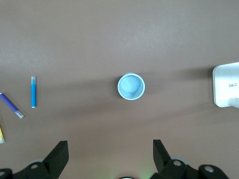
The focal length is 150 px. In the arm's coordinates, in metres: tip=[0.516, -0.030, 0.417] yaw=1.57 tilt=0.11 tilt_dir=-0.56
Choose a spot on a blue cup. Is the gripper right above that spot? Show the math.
Blue cup: at (130, 86)
Going straight down, the gripper lands at: (122, 83)
Offset right in the picture ≈ 0.032 m
Offset up in the picture ≈ -0.012 m
Picture right, in the arm's axes = (cos(yaw), sin(yaw)) = (cos(1.57), sin(1.57)) = (0.001, 1.000)
Picture up, in the arm's axes = (-sin(yaw), cos(yaw)) = (-1.000, 0.001)
Move = offset right × picture right + offset up × picture up = 0.032 × (0.001, 1.000) + (-0.012) × (-1.000, 0.001) = (0.012, 0.032) m
Goal = tip + move = (0.516, -0.030) + (0.012, 0.032) = (0.528, 0.002) m
Length of the move = √(0.012² + 0.032²) = 0.034 m
Lined up (within 0.02 m)? 0.034 ≥ 0.02, so no
